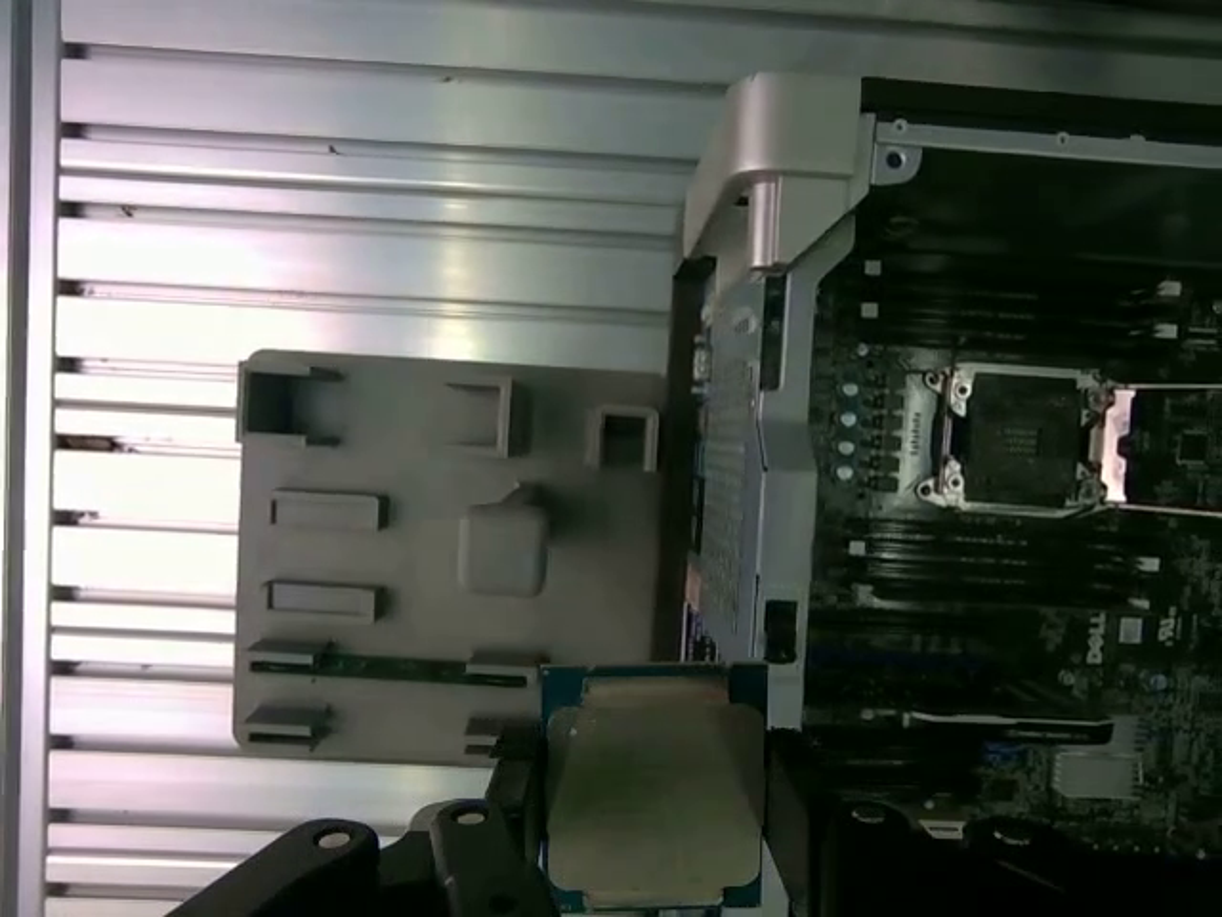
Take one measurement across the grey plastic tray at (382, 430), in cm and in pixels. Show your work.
Actual size ≈ 21.6 cm
Opposite edges: (236, 552), (658, 571)
Apparent size = √((658 − 236)² + (571 − 552)²) = 422 px
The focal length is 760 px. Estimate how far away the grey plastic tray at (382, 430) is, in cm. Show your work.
Distance from the camera = focal length × actual size / apparent size = 760 × 21.6 / 422 = 38.9 cm
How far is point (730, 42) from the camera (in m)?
0.38
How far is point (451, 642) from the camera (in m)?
0.39
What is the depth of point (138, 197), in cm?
38.2
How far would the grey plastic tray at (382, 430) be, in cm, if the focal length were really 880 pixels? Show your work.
Distance from the camera = focal length × actual size / apparent size = 880 × 21.6 / 422 = 45.0 cm
